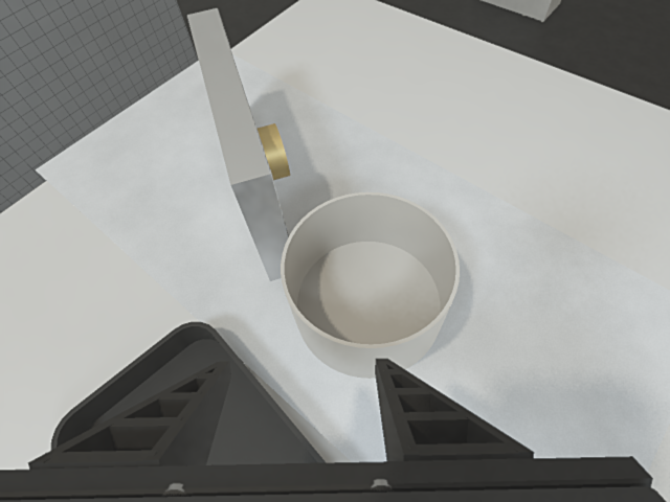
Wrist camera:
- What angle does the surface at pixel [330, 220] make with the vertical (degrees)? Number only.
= 0
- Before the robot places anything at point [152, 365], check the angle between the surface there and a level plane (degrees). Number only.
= 90
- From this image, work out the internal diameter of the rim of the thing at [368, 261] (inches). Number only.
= 3.6
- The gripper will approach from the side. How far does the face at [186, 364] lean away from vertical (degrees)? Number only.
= 90
